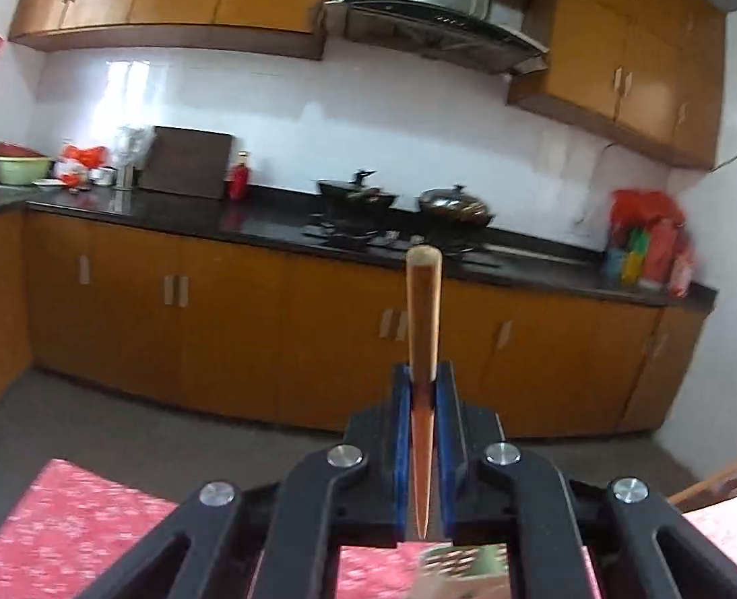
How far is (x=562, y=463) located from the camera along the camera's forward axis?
1.563 m

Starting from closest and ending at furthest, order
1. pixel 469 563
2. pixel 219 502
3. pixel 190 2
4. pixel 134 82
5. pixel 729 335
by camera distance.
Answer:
pixel 219 502, pixel 469 563, pixel 190 2, pixel 729 335, pixel 134 82

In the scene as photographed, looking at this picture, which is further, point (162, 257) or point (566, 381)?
point (566, 381)

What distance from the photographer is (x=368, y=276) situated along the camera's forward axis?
53.15 inches

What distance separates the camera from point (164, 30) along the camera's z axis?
1259 millimetres

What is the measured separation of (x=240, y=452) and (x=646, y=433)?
2003mm

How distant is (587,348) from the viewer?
1.507 m

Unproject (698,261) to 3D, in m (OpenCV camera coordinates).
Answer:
(1.685, -0.176, 1.632)

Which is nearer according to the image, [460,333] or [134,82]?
[460,333]

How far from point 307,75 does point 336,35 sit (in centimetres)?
22.1

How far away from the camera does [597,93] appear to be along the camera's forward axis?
1374mm

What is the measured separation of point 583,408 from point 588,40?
161.3 cm

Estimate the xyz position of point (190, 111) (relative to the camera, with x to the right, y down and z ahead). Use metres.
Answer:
(-0.844, -0.838, 1.645)

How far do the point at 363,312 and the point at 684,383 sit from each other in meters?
1.676

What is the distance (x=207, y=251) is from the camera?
128.2cm

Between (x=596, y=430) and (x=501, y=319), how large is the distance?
0.839 meters

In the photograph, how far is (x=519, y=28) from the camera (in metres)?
1.596

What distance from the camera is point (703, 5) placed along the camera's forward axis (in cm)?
120.2

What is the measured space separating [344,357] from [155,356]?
2.335ft

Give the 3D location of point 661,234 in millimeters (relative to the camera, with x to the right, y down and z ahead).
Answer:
(1379, -293, 1587)

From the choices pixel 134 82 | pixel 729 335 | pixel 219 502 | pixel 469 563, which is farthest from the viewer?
pixel 134 82

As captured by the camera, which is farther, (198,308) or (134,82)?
(134,82)

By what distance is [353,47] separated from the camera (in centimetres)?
160.6
